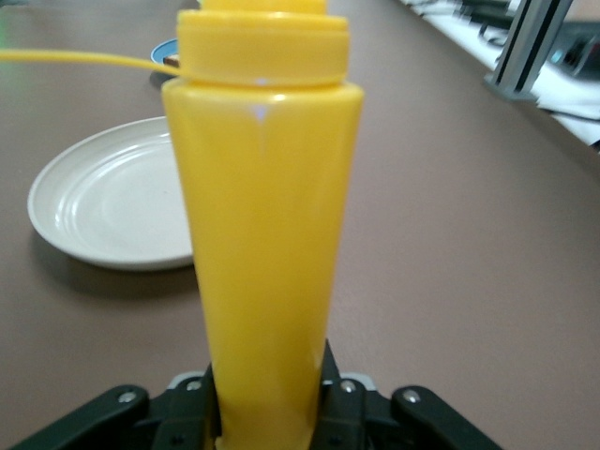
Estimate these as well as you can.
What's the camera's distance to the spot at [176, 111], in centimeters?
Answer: About 6.7 cm.
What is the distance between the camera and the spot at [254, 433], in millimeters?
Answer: About 114 mm.
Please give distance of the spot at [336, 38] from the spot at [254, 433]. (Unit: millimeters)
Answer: About 113 mm.
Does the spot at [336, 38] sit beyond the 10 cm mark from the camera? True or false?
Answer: False.
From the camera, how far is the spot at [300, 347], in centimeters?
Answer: About 10.0 cm.
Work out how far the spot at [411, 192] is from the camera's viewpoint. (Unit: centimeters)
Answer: About 31.3 cm.
